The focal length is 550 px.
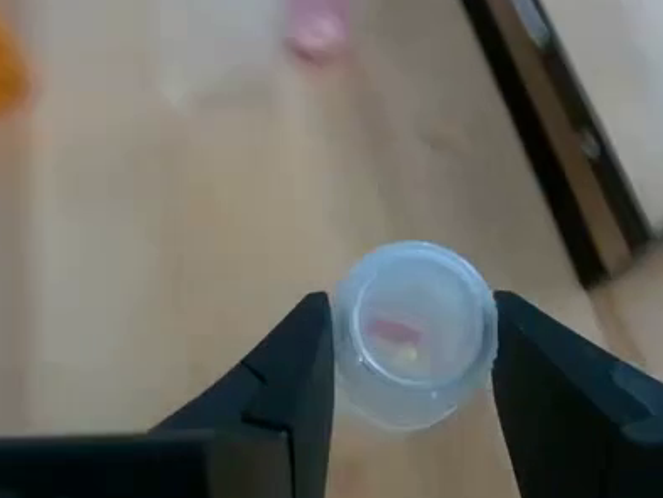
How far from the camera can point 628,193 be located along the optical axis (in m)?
0.152

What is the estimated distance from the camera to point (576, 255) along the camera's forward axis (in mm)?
189

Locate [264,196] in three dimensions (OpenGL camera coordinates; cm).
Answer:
(-2.4, 1.9, -19.9)

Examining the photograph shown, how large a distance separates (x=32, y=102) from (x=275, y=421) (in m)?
0.199

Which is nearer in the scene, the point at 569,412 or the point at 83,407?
the point at 569,412

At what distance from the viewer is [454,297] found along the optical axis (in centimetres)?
10.3

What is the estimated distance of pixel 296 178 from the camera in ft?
0.660

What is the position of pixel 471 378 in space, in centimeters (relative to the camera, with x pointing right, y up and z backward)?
(2.6, -2.4, -10.1)

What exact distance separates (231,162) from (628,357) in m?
0.153

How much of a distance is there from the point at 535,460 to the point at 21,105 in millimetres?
214

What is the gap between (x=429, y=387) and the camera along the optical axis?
0.101 m

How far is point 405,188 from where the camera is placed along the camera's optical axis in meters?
0.201

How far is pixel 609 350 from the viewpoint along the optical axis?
17.7cm

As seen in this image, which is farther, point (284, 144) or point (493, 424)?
point (284, 144)

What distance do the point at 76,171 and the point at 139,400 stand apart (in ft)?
0.282

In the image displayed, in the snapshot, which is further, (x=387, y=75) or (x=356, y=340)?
(x=387, y=75)

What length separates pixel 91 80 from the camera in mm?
218

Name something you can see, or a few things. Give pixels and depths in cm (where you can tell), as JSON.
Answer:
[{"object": "small clear medicine bottle", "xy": [414, 335]}, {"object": "round wall", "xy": [483, 331], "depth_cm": 10.1}]
